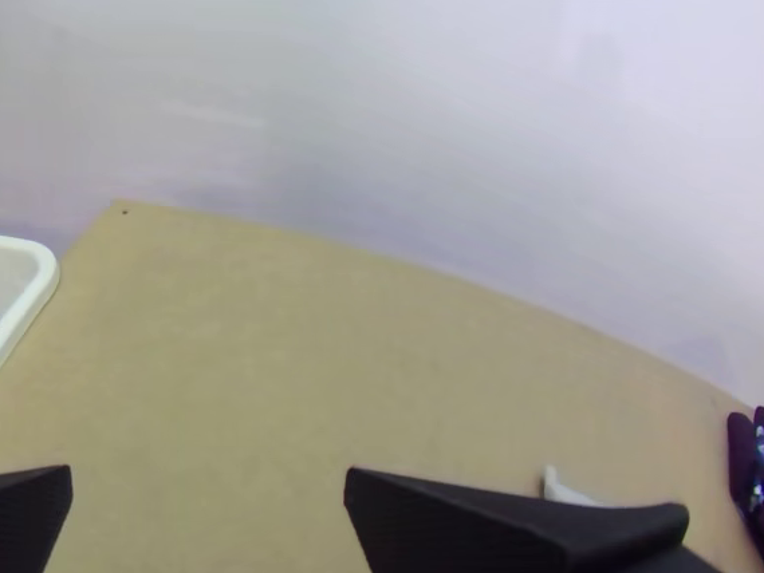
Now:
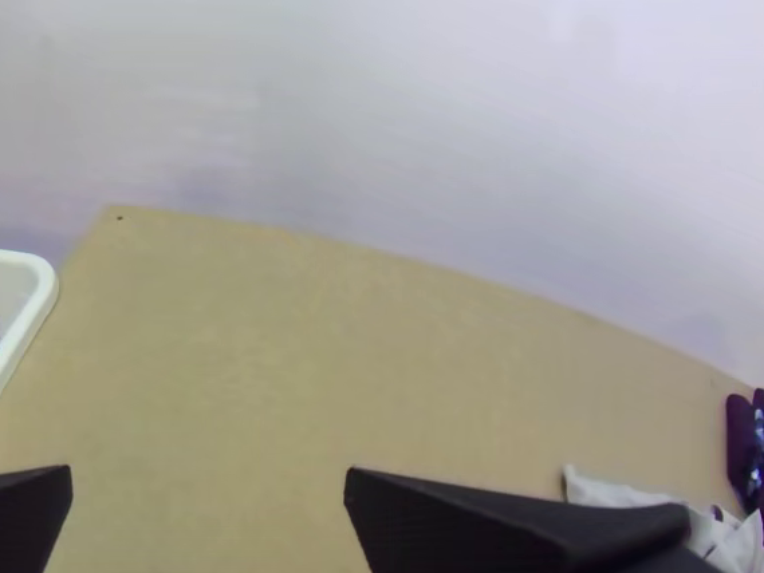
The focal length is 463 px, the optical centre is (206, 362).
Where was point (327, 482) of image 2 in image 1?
[326, 481]
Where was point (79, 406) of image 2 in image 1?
[75, 396]
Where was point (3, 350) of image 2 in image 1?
out of view
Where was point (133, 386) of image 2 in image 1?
[131, 378]
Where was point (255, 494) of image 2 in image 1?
[255, 493]
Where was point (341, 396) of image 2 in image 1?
[344, 398]
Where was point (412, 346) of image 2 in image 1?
[416, 351]
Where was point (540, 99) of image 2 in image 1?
[549, 113]
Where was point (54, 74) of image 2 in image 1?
[64, 67]
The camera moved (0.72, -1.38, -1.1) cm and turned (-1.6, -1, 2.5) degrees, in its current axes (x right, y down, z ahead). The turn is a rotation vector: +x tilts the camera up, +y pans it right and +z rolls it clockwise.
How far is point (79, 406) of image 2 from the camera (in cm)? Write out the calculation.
Same point in image 1: (75, 396)
Lens distortion: small
Without the rotation = (75, 396) rotated by (1.6, 1, -2.5) degrees = (85, 388)
Disparity in y = 388 − 406 = -18 px
Pixels from centre = 388 − 362 = 26 px
Depth = (focal length × move down − pixels from centre × move ahead) / disparity = (463 × (-1.38) − 26 × (-1.1)) / (-18) = (-638.94 − (-28.6)) / (-18) = -610.34 / (-18) = 33.9 cm
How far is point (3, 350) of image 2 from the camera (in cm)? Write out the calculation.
Same point in image 1: out of view, so can't triangulate
Depth by eye ≈ 35.7 cm
